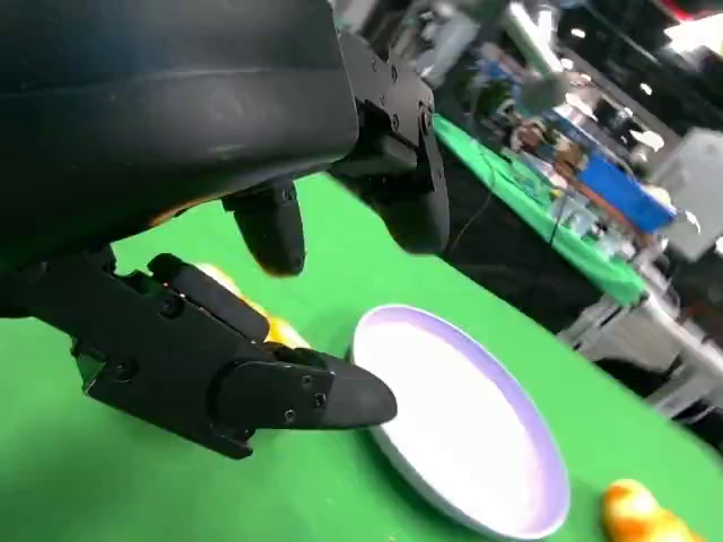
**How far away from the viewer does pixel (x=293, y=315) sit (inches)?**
13.5 in from the camera.

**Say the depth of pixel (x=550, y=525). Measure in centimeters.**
Close to 28.7 cm.

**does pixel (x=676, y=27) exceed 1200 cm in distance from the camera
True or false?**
false

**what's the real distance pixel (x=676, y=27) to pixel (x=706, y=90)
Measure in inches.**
Just about 31.0 in.

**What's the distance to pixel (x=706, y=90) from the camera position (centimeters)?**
I'd estimate 496.5 cm.

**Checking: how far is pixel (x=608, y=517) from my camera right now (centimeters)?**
Roughly 35.5 cm.

